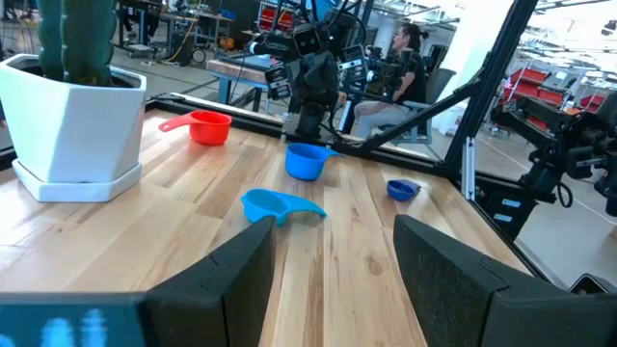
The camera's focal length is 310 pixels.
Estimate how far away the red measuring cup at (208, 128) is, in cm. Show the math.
Physical size ≈ 10.5 cm
Edge pixels: (172, 119), (228, 133)
Size in the image = √((228 − 172)² + (133 − 119)²) = 58 px
Depth = focal length × physical size / size in the image = 310 × 10.5 / 58 = 56.1 cm
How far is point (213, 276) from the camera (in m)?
0.064
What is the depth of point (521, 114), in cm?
81.0
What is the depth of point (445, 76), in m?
2.930
